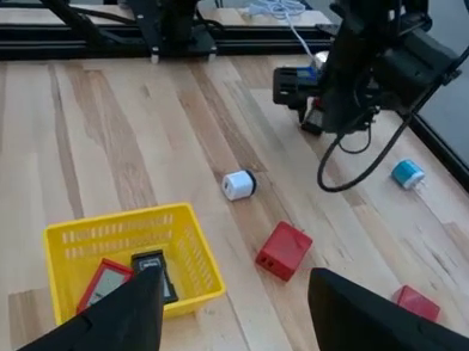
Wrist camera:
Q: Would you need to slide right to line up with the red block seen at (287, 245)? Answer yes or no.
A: Yes
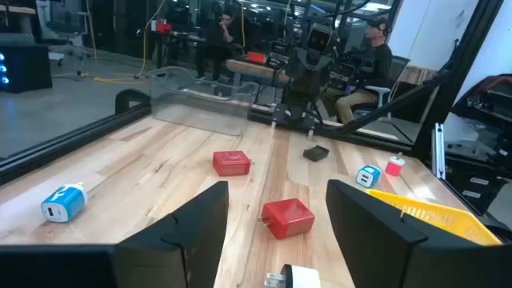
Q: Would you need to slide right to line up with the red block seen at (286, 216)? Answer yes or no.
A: Yes
